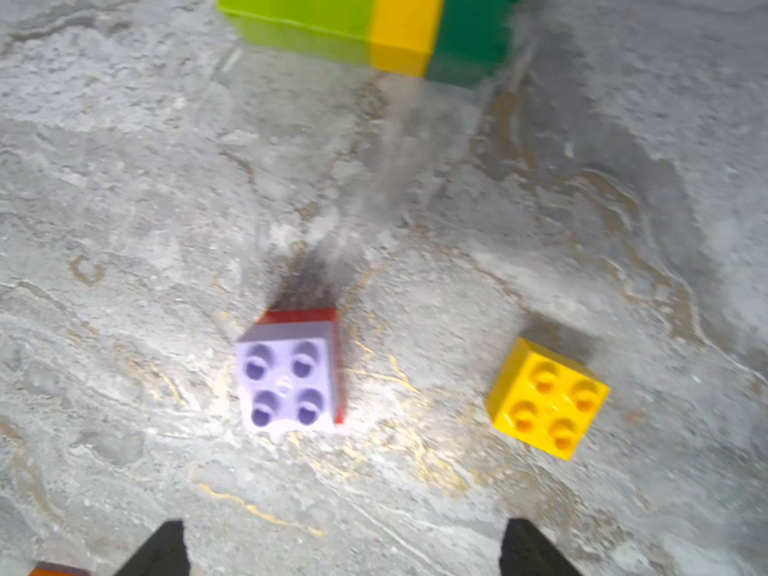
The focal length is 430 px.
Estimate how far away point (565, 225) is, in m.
0.169
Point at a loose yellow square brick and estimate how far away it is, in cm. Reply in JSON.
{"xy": [548, 398], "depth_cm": 16.3}
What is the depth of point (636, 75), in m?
0.157
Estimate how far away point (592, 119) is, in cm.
16.1
